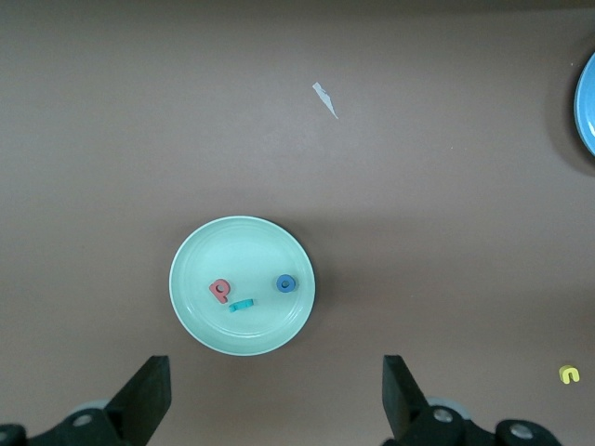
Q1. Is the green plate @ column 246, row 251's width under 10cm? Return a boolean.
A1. False

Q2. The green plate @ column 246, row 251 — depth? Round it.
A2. It's about 50cm away.

